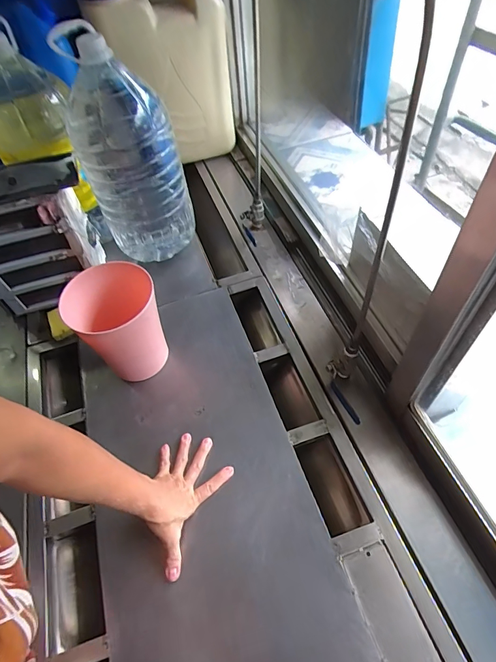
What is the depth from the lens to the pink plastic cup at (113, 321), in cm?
68.7
